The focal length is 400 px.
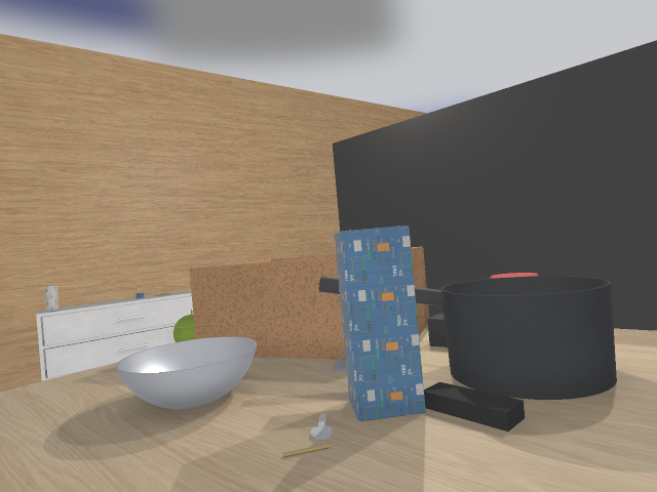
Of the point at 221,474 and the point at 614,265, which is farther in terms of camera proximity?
the point at 614,265

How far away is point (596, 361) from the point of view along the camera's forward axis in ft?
1.447

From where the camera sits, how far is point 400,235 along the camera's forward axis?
17.02 inches

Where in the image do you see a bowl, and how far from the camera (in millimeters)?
(187, 381), 467 millimeters

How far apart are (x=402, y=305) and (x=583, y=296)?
196 millimetres

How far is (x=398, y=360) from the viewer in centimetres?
43.0

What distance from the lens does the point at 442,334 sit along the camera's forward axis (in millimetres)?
685

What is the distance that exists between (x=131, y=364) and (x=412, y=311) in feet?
1.278

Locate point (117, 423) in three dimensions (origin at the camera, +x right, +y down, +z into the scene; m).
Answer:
(-0.250, 0.211, 0.479)

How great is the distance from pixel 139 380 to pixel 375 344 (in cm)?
27.6

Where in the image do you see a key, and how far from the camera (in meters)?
(321, 429), 0.406 meters

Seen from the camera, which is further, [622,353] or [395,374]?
[622,353]

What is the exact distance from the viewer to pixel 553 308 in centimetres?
43.4

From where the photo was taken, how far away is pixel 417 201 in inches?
44.94

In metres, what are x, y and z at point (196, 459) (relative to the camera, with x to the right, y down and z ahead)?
(-0.123, 0.199, 0.376)

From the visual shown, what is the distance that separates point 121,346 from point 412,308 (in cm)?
222.5

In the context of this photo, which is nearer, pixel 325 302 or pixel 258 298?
pixel 325 302

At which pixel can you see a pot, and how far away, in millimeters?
(527, 334), 442 millimeters

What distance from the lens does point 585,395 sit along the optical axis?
17.20 inches

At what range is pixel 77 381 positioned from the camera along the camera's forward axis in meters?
0.674

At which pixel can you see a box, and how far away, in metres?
(380,322), 0.429 metres
